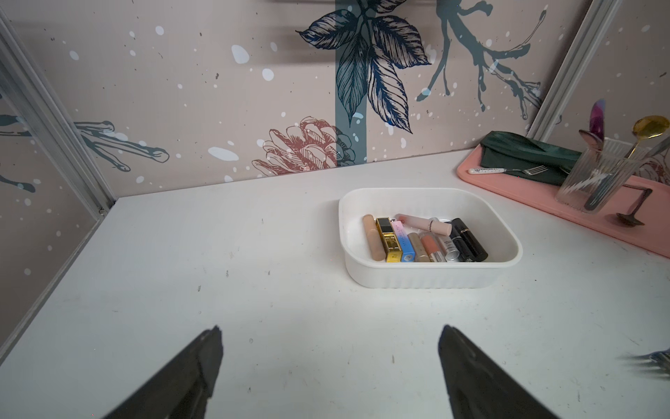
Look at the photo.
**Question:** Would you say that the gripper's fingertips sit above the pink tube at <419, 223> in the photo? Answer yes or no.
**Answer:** No.

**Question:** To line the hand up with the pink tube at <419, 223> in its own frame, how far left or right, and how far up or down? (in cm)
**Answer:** The in-plane displacement from the gripper axis to the pink tube at <419, 223> amounts to 15.3 cm to the right and 12.0 cm down.

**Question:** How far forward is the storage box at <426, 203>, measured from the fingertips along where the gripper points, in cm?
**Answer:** I'd say 31.3 cm.

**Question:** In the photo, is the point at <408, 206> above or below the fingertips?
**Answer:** In the photo, the point at <408, 206> is above the fingertips.

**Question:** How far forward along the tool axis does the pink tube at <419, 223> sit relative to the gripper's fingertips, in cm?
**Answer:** Approx. 28.4 cm.

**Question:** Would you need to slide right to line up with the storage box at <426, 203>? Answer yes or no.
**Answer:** Yes

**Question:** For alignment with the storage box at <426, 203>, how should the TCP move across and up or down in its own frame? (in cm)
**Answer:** You'd move 17.2 cm to the right and 9.9 cm down.

